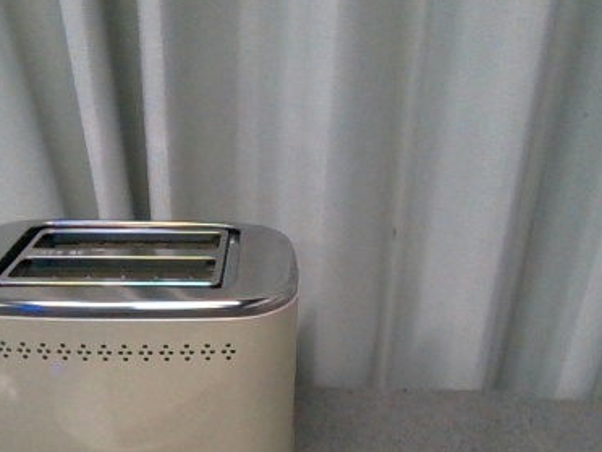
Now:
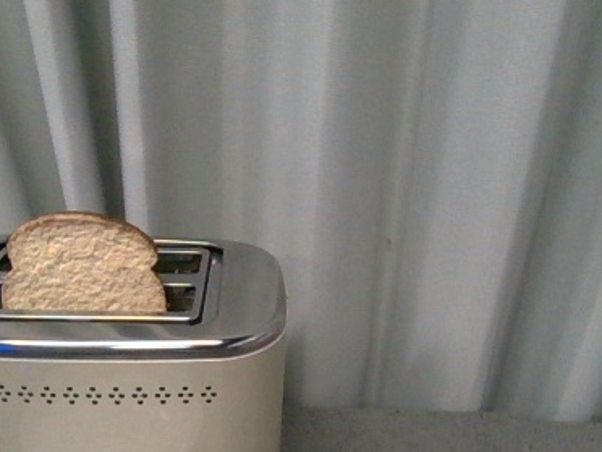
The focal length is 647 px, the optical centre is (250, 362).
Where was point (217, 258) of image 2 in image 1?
[235, 237]
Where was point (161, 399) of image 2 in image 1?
[185, 356]
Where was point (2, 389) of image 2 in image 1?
[43, 347]
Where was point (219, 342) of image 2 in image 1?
[237, 303]
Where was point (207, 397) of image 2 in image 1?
[227, 354]
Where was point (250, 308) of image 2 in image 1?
[265, 276]
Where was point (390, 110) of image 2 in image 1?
[393, 106]
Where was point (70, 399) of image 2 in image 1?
[103, 356]
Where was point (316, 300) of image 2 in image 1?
[326, 283]
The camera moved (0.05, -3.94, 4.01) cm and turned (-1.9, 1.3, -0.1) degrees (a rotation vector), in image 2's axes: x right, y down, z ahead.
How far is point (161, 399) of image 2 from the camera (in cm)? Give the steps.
Same point in image 1: (185, 356)
Lens distortion: small
Corrected for the turn = (185, 356) rotated by (1.9, -1.3, 0.1) degrees = (170, 334)
Disparity in y = 334 - 399 = -65 px
Pixels from centre = 334 - 362 = -28 px
Depth = (focal length · move down - pixels from centre · move ahead) / disparity = (647 · (-3.94) - (-28) · 4.01) / (-65) = (-2549.18 - (-112.28)) / (-65) = -2436.9 / (-65) = 37.5 cm
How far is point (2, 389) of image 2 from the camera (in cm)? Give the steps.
Same point in image 1: (43, 347)
Lens distortion: small
Corrected for the turn = (43, 347) rotated by (1.9, -1.3, 0.1) degrees = (26, 325)
Disparity in y = 325 - 389 = -64 px
Pixels from centre = 325 - 362 = -37 px
Depth = (focal length · move down - pixels from centre · move ahead) / disparity = (647 · (-3.94) - (-37) · 4.01) / (-64) = (-2549.18 - (-148.37)) / (-64) = -2400.81 / (-64) = 37.5 cm
